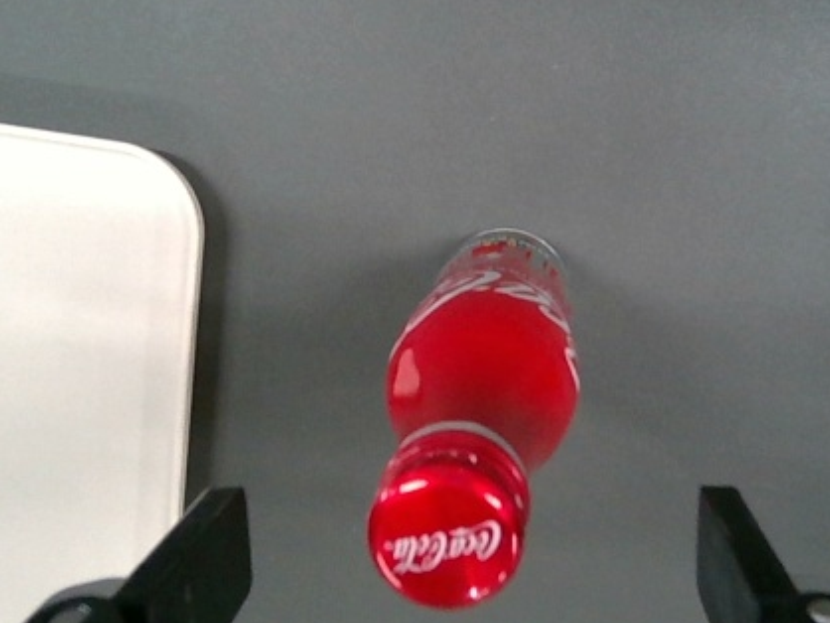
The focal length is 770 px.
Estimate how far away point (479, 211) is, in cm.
31.1
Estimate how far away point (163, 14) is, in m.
0.300
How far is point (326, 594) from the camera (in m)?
0.342
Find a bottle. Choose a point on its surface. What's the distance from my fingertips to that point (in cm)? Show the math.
Where the fingertips would meet: at (465, 501), depth ≈ 15.5 cm
Bottle: at (485, 372), depth ≈ 17.8 cm
Ahead = object depth − fingertip depth = 17.8 − 15.5 = 2.3 cm
Right of the fingertips ≈ 0.3 cm
Down from the fingertips ≈ -2.2 cm
Total distance = √(ahead² + right² + down²) = √(2.3² + 0.3² + (-2.2)²) = 3.2 cm
